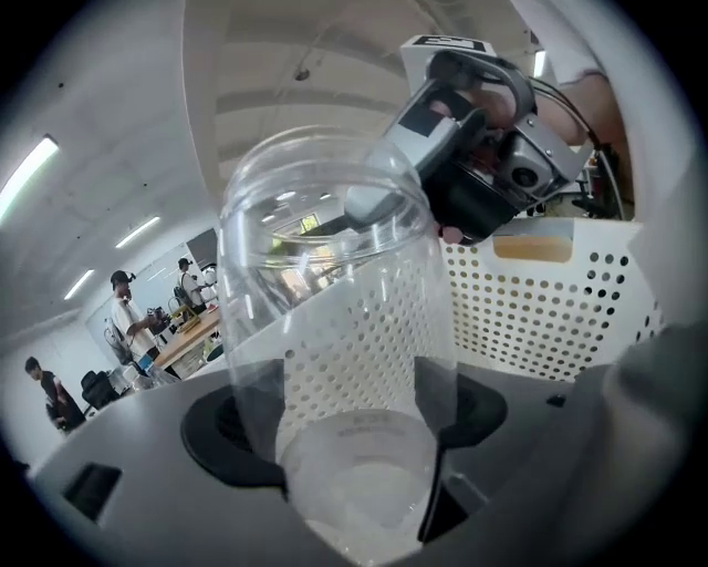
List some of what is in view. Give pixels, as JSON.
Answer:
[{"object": "basket wall", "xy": [553, 310]}, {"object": "cup", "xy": [331, 331]}]

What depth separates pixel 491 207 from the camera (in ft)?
0.281

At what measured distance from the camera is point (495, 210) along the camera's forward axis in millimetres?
86

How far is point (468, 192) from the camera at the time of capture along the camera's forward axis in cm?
8.4

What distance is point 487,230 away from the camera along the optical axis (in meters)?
0.093

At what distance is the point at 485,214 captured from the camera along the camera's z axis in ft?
0.289

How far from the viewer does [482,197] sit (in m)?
0.084

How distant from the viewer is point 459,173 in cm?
8.4

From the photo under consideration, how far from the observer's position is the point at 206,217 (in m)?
3.417
